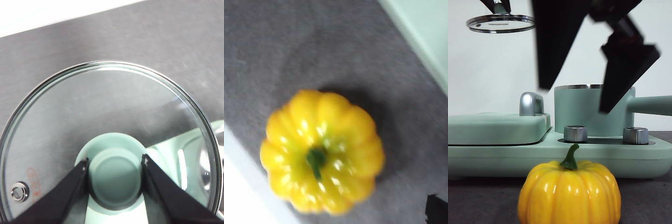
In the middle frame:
Quick check: width of the pumpkin near column 323, row 151? -> about 7.4 centimetres
